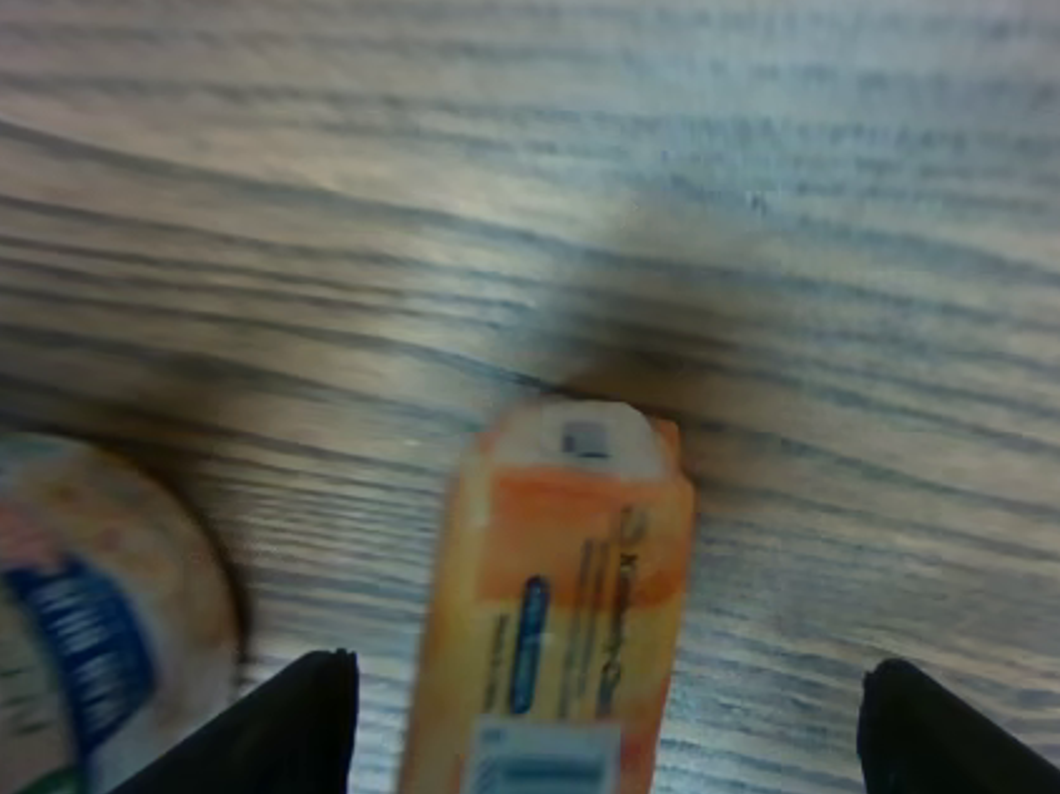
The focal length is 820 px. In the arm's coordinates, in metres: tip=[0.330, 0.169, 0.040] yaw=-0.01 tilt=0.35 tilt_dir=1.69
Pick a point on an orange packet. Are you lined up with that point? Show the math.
Orange packet: at (566, 538)
Where the gripper would land: (612, 697)
Error right in the image ~ -0.004 m
Error up in the image ~ 0.022 m
Image right, in the arm's axes = (cos(yaw), sin(yaw)) = (cos(-0.01), sin(-0.01)) = (1.000, -0.010)
Image up, in the arm's axes = (-sin(yaw), cos(yaw)) = (0.010, 1.000)
Move = error right * image right + error up * image up = -0.004 * (1.000, -0.010) + 0.022 * (0.010, 1.000) = (-0.004, 0.022) m
New position = tip + move = (0.330, 0.169) + (-0.004, 0.022) = (0.326, 0.191) m
Distance to move = sqrt((-0.004)**2 + 0.022**2) = 0.022 m
Lined up (within 0.02 m)? 0.022 >= 0.02, so no
